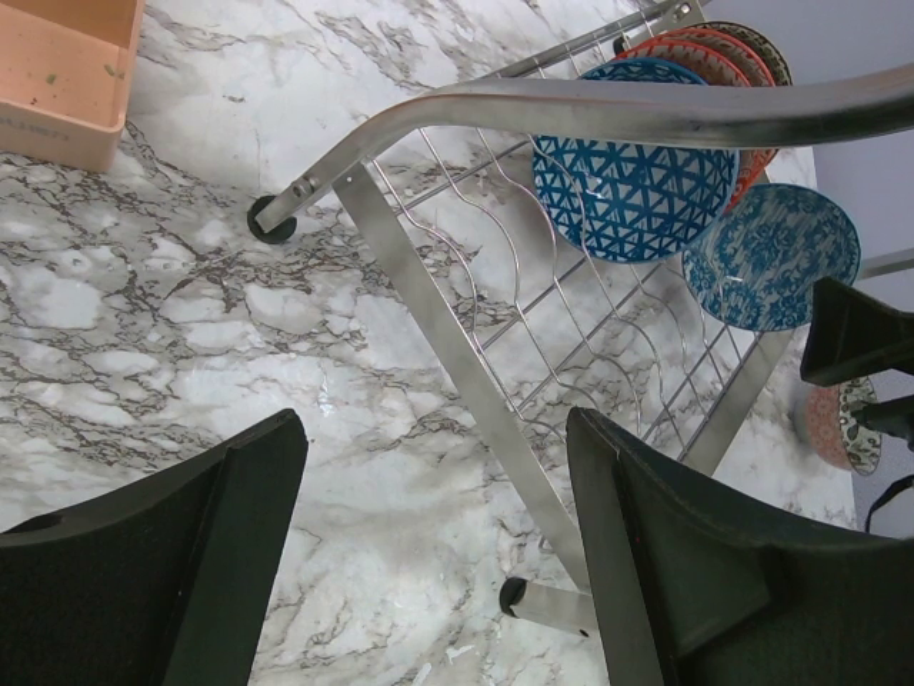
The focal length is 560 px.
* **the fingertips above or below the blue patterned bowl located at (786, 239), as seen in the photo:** Below
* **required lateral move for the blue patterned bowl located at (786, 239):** Right
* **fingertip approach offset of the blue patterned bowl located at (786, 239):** 25.8 cm
